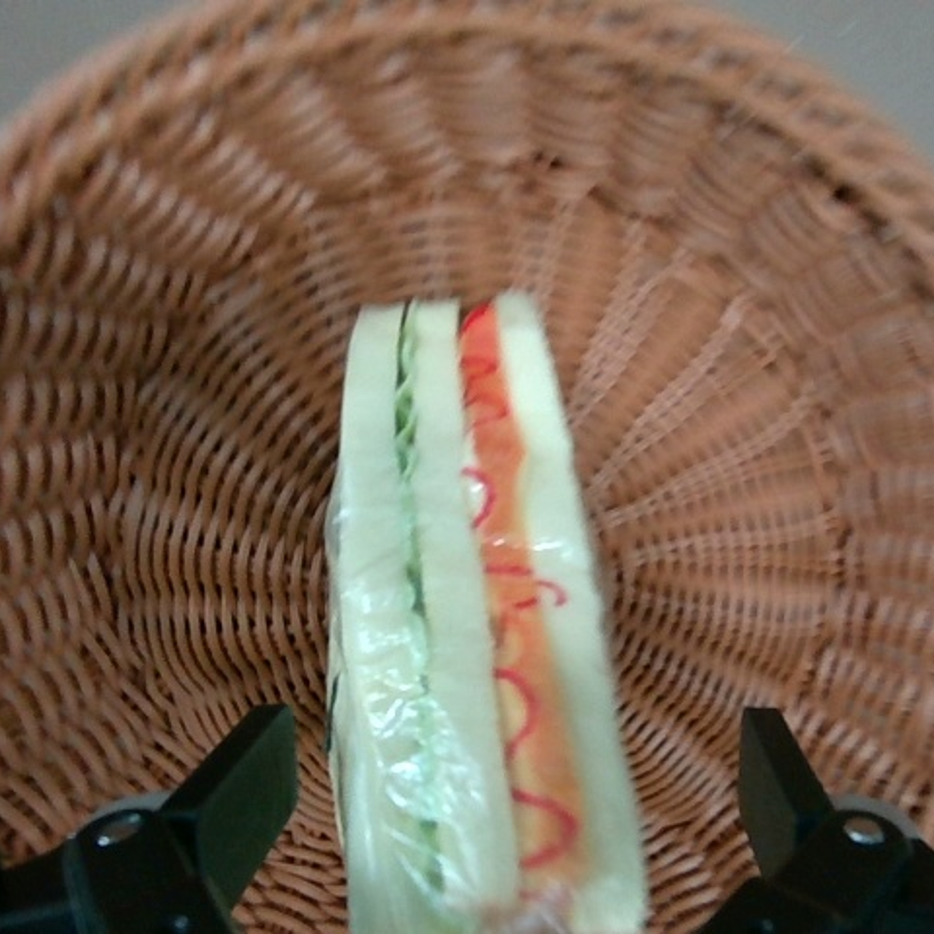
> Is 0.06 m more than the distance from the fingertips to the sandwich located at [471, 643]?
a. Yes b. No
a
